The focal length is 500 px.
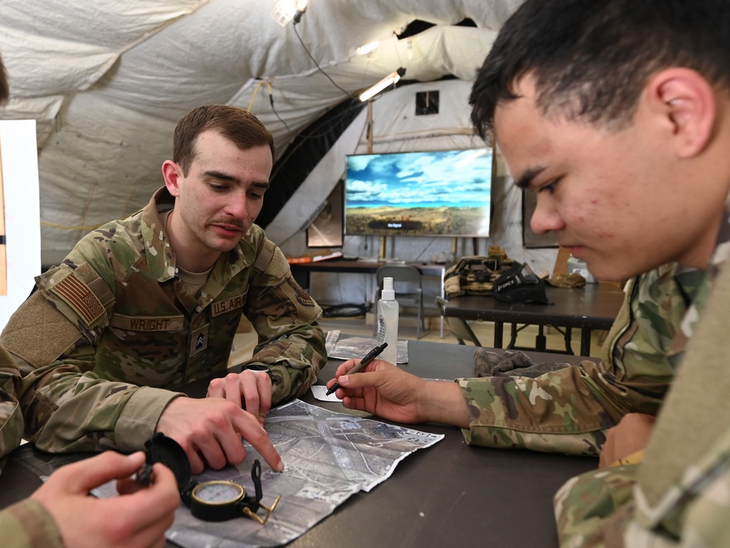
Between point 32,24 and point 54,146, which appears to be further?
point 54,146

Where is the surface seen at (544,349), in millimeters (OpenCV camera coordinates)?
(1140, 479, 3133)

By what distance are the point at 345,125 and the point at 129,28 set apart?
10.8 feet

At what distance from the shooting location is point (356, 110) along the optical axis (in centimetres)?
617

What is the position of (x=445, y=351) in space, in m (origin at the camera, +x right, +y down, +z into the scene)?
(0.24, 0.22, 1.44)

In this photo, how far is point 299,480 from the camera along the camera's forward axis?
670mm

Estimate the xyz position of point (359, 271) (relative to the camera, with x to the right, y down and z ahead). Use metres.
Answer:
(-0.06, -0.03, 5.02)

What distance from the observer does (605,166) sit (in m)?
0.59

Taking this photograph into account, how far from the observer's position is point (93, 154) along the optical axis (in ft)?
12.2

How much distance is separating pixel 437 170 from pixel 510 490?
519 centimetres

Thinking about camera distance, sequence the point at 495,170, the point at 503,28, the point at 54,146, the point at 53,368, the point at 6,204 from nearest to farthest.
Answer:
the point at 503,28
the point at 53,368
the point at 6,204
the point at 54,146
the point at 495,170

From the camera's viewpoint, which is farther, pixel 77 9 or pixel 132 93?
pixel 132 93

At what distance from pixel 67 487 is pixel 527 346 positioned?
4488mm

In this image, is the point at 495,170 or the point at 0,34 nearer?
the point at 0,34

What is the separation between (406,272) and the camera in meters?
4.95

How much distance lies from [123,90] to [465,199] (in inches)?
138

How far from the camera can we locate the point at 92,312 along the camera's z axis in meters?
1.14

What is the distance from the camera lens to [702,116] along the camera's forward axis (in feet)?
1.78

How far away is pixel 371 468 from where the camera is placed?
0.70 m

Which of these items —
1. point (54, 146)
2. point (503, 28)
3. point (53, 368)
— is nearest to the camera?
point (503, 28)

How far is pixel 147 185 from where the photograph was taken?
4.20 metres

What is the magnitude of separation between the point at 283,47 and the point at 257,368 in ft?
11.8

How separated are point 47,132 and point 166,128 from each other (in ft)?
2.78
